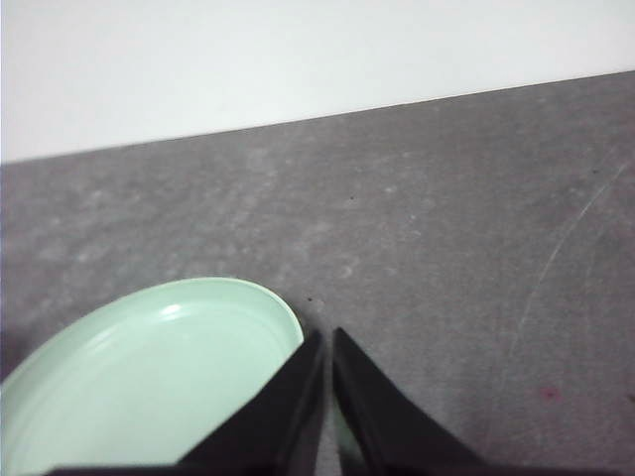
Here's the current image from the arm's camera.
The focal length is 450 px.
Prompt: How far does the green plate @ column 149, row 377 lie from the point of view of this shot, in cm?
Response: 29.9 cm

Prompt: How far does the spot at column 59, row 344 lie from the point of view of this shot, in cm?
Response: 31.2 cm

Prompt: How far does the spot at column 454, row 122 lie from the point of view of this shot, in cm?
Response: 58.9 cm

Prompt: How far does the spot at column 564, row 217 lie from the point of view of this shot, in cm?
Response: 36.6 cm

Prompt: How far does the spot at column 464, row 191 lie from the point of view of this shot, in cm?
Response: 43.2 cm

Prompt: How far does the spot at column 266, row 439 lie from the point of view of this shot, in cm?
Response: 7.2 cm

